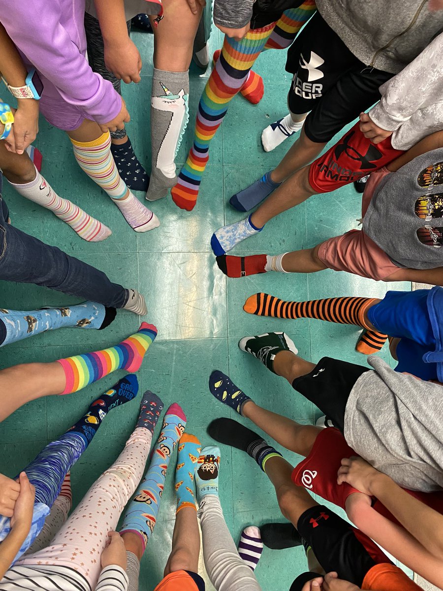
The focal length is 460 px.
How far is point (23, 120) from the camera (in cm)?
101.5
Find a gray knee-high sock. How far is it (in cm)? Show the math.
Location: (166, 128)
Edge pixels: (159, 198), (173, 73)
Size in pixels = sqrt((173 - 159)^2 + (198 - 73)^2) = 126 px
Physical size: about 35.0 cm
Depth = focal length * physical size / size in pixels = 460 * 35.0 / 126 = 127.8 cm
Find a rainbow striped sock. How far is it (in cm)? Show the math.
Location: (216, 108)
Edge pixels: (177, 206), (252, 30)
Size in pixels = sqrt((252 - 177)^2 + (206 - 30)^2) = 191 px
Physical size: about 55.8 cm
Depth = focal length * physical size / size in pixels = 460 * 55.8 / 191 = 134.4 cm
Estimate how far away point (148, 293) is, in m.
1.66
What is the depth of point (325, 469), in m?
1.16
